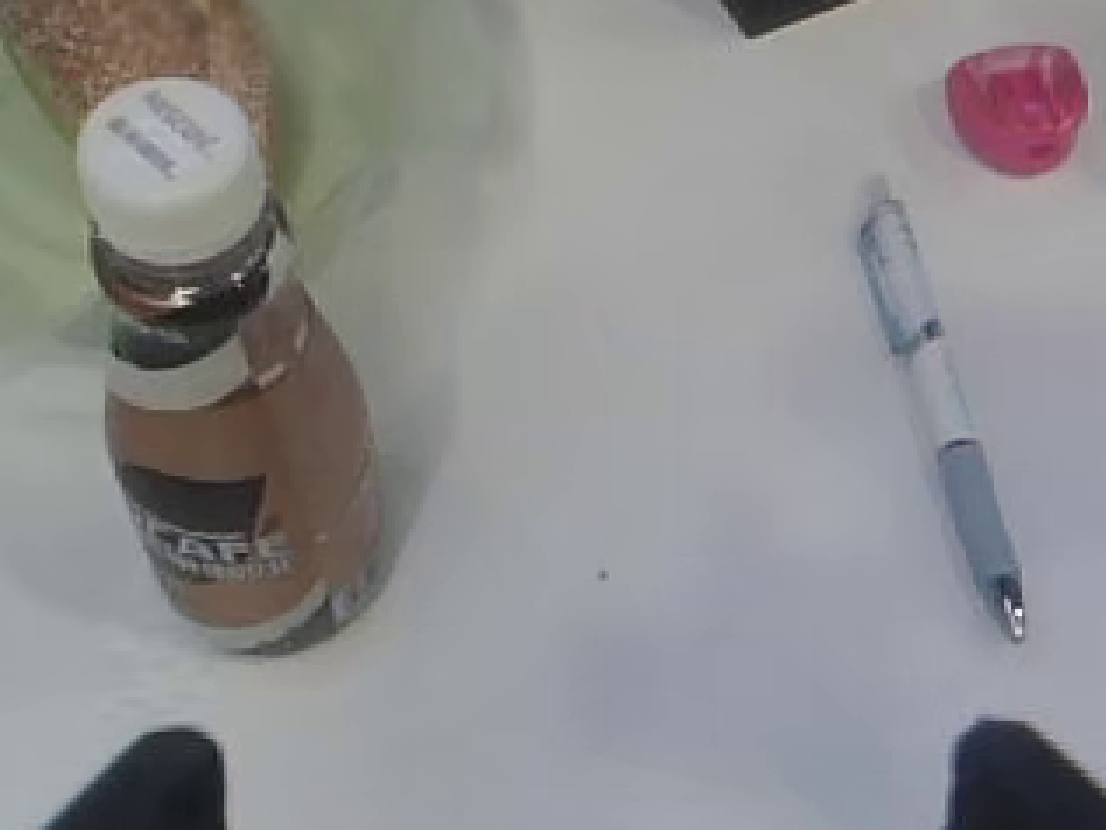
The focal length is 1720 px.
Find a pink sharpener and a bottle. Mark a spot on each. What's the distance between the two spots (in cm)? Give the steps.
Pink sharpener: at (1020, 99), depth ≈ 51.1 cm
Bottle: at (236, 397), depth ≈ 34.4 cm
Gap in the image plane ≈ 22.0 cm
Depth gap = 51.1 - 34.4 = 16.7 cm
Straight-line distance = √(gap in the image plane² + depth gap²) = √(22.0² + 16.7²) = 27.6 cm
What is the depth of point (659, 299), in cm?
49.2
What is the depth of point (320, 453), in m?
0.371
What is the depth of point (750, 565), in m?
0.446
